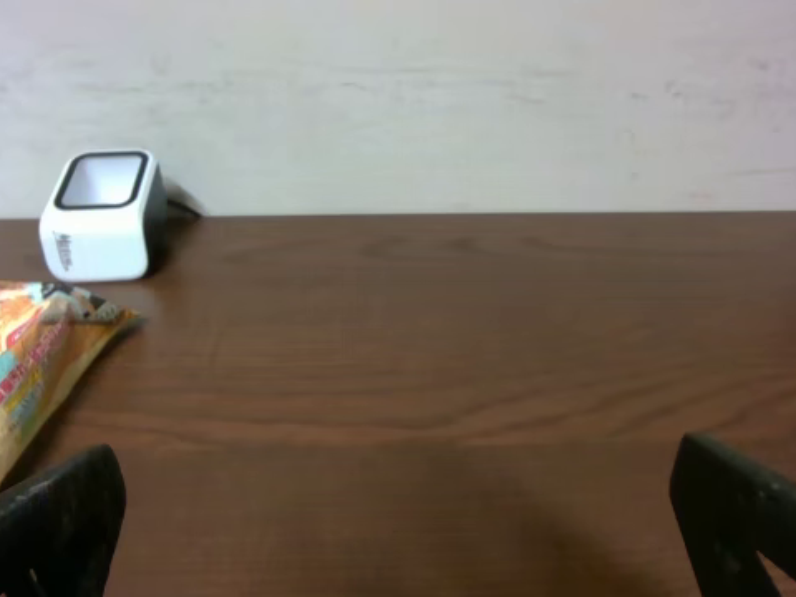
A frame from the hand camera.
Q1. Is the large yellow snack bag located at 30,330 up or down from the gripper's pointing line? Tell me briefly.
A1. It's down.

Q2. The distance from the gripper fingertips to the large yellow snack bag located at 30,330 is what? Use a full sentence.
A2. From the fingertips, the distance to the large yellow snack bag located at 30,330 comes to 32.0 centimetres.

